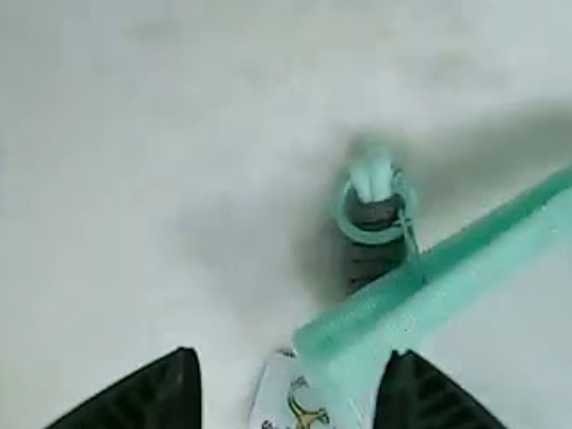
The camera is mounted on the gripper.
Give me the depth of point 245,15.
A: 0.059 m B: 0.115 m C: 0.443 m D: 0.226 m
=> D: 0.226 m
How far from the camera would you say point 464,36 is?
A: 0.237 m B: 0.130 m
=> A: 0.237 m
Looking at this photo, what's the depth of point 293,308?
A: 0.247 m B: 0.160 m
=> A: 0.247 m
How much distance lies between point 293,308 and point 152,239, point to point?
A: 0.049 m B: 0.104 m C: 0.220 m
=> A: 0.049 m
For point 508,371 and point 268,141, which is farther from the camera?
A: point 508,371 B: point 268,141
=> A: point 508,371
